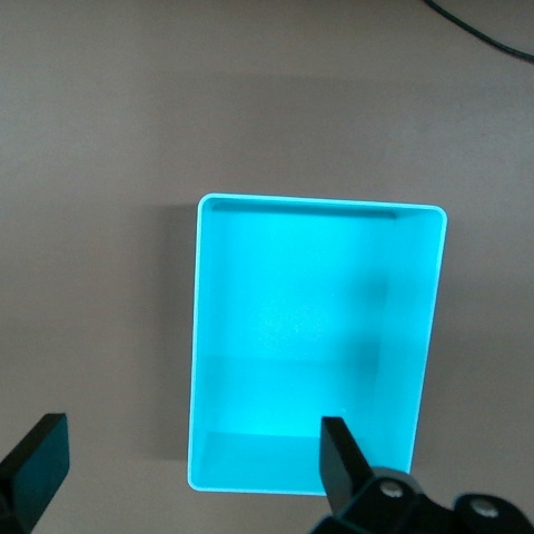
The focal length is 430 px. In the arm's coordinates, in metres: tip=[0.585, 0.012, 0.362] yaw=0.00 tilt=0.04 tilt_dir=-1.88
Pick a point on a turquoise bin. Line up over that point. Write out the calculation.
Turquoise bin: at (316, 289)
Spot straight below the gripper: (218, 272)
Gap right in the picture ≈ 0.118 m
Gap up in the picture ≈ -0.022 m
Picture right, in the arm's axes = (cos(yaw), sin(yaw)) = (cos(0.00), sin(0.00)) = (1.000, 0.000)
Picture up, in the arm's axes = (-sin(yaw), cos(yaw)) = (0.000, 1.000)
Move = gap right · picture right + gap up · picture up = 0.118 · (1.000, 0.000) + (-0.022) · (0.000, 1.000) = (0.118, -0.022) m
Goal = tip + move = (0.585, 0.012) + (0.118, -0.022) = (0.703, -0.010) m
Length of the move = √(0.118² + (-0.022)²) = 0.120 m
Lined up before the move (within 0.02 m)? 0.120 ≥ 0.02, so no
